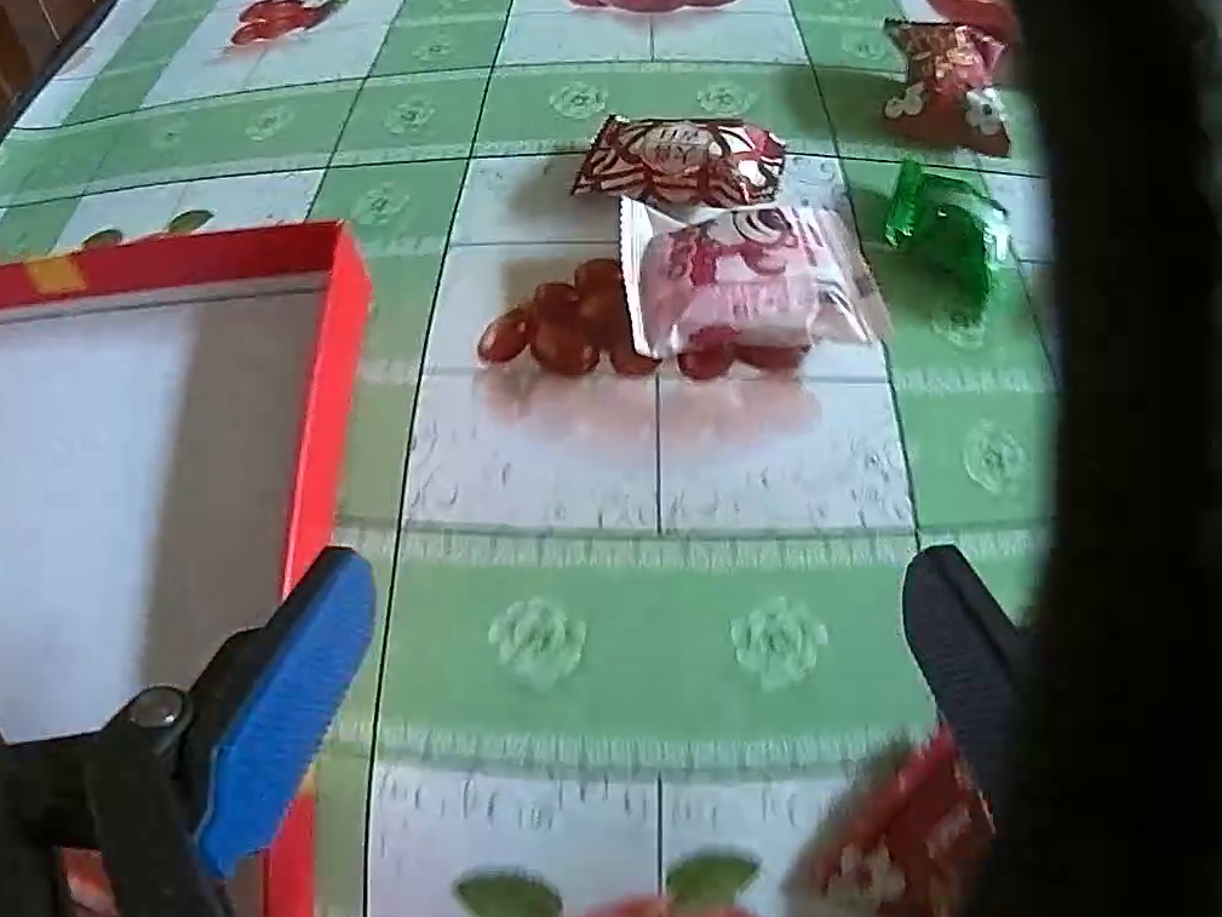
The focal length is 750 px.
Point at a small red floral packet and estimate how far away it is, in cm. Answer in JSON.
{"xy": [719, 162], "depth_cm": 22.3}
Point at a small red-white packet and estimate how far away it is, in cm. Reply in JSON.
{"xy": [780, 278], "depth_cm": 20.1}
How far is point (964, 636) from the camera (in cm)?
8.6
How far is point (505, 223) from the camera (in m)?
0.24
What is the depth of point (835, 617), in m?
0.17
